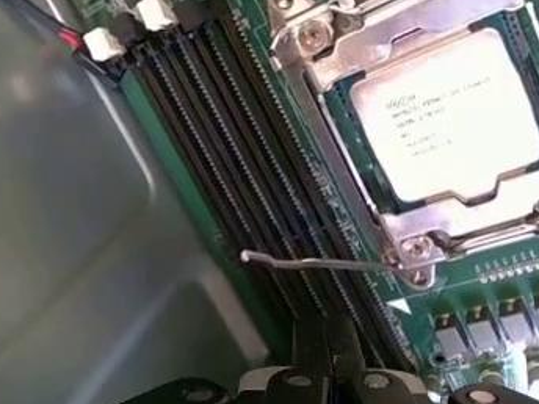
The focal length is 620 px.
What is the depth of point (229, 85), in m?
0.187
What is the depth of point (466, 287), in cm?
19.2
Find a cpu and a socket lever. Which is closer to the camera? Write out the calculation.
Cpu: at (450, 113), depth ≈ 16.4 cm
Socket lever: at (309, 262), depth ≈ 20.2 cm
Depths: 16.4 < 20.2
Answer: cpu
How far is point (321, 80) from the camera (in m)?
0.171
